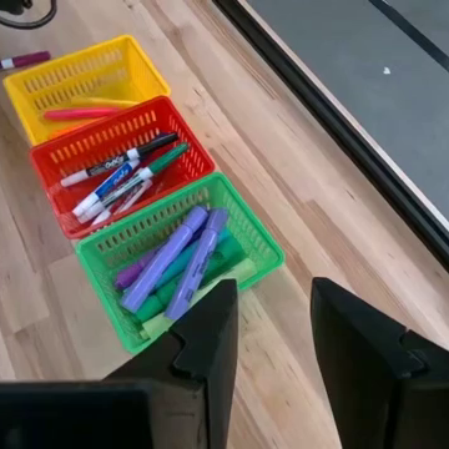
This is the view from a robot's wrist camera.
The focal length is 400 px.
Prompt: Would the green basket @ (120, 243) mostly fit inside a crop of the image's left half?
Response: Yes

Prompt: In a vertically flipped version of this photo, is the green basket @ (120, 243) on the left or right?
Response: Left

